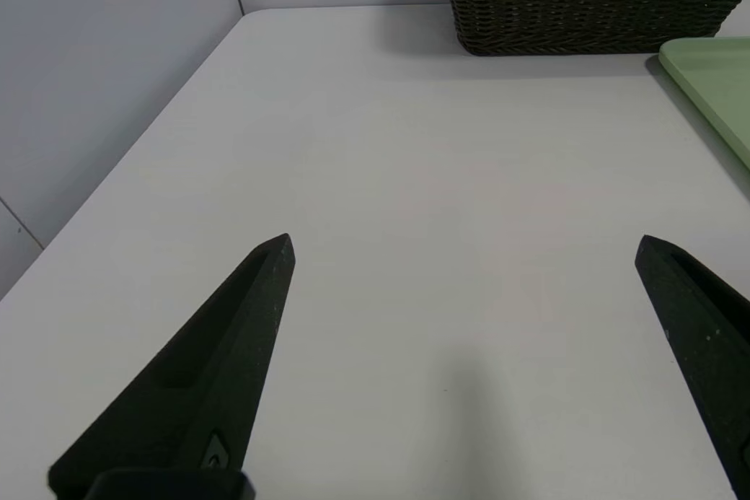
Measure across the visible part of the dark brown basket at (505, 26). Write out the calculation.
True span ≈ 23.7 cm
Edge pixels: (456, 27), (719, 27)
Span in pixels = 719 − 456 = 263 px
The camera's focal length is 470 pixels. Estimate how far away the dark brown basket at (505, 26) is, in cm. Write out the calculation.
Distance from the camera = focal length × true span ÷ span in pixels = 470 × 23.7 ÷ 263 = 42.4 cm
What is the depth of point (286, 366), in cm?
20.3
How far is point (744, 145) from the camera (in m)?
0.296
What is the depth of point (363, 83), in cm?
40.4
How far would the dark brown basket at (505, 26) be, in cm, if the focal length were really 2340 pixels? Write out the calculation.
Distance from the camera = focal length × true span ÷ span in pixels = 2340 × 23.7 ÷ 263 = 210.9 cm
